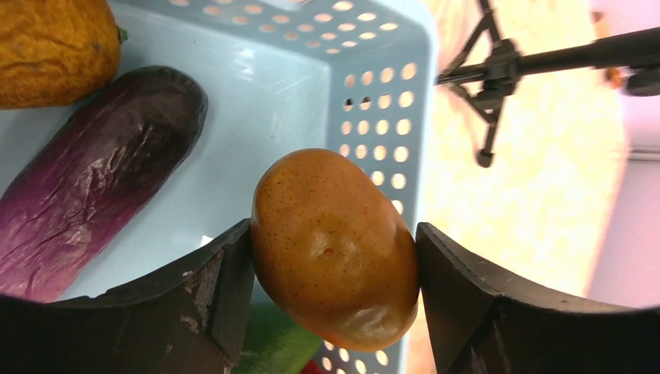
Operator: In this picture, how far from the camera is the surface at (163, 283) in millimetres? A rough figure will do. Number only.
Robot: 80
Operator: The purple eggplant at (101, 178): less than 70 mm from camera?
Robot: No.
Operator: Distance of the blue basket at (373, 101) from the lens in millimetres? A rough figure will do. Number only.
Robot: 199
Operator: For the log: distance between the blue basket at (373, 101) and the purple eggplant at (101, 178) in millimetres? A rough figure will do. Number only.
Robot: 142
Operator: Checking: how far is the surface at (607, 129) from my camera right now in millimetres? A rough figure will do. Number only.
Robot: 615
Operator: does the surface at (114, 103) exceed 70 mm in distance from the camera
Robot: Yes.
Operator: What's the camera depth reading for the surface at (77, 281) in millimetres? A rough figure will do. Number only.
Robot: 159
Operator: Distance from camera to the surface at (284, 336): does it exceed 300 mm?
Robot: No.
